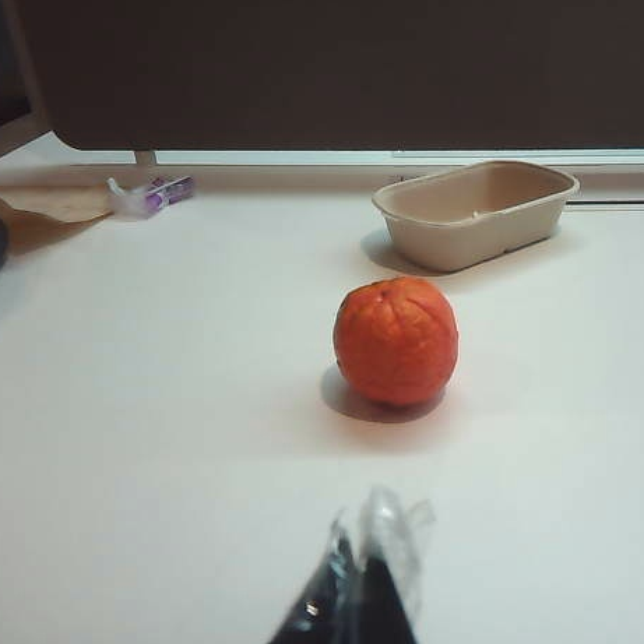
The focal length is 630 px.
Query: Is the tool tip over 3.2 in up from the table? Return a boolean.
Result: True
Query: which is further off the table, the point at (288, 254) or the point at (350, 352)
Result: The point at (350, 352)
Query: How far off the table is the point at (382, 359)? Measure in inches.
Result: Approx. 1.9 in
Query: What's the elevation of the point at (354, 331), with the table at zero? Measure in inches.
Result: Approx. 2.3 in
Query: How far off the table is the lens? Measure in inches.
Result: Approx. 9.2 in
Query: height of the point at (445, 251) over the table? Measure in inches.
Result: Approx. 0.9 in
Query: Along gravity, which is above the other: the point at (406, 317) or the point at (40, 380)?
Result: The point at (406, 317)
